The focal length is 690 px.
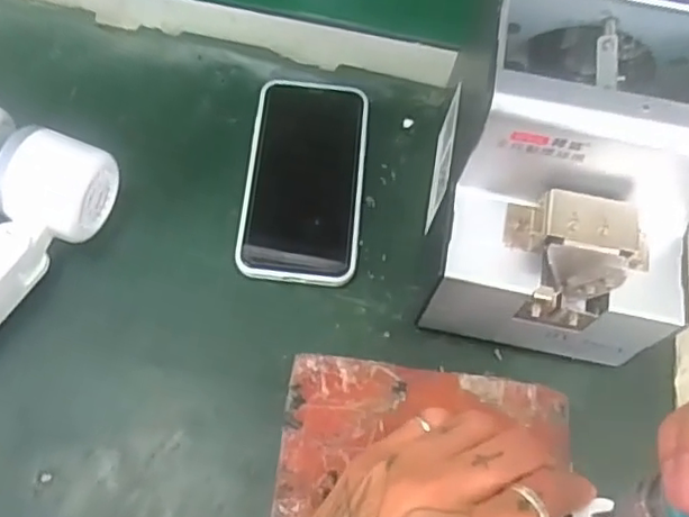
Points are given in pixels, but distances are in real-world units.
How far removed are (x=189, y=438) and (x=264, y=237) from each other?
0.418ft

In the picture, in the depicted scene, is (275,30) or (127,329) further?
(275,30)

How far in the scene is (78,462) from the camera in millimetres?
367

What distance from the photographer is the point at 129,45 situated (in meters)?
0.49

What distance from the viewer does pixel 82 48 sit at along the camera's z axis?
1.599 feet

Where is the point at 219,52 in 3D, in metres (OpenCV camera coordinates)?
(-0.089, -0.148, 0.492)

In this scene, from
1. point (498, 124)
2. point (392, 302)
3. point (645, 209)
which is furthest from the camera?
point (392, 302)

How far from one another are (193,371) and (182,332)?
24 millimetres

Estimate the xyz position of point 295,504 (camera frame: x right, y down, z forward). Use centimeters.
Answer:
(-2.4, 11.8, 33.3)

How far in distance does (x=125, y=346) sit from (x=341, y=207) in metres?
0.16

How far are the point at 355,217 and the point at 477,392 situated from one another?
0.14 metres

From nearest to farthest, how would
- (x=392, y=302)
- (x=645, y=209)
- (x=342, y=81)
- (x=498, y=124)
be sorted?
(x=498, y=124), (x=645, y=209), (x=392, y=302), (x=342, y=81)

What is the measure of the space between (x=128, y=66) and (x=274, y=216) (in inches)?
6.42

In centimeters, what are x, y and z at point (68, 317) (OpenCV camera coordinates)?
(-16.2, 3.5, 39.8)

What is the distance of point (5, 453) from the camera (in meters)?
0.37

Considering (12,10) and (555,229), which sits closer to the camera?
(555,229)

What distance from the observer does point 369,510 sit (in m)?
0.27

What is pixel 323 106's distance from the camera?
47.1 cm

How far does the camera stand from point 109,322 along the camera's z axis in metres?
0.40

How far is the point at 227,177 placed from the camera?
1.464ft

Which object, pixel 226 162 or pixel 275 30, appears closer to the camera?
pixel 226 162

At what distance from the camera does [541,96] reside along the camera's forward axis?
323mm

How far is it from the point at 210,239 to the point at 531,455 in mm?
232
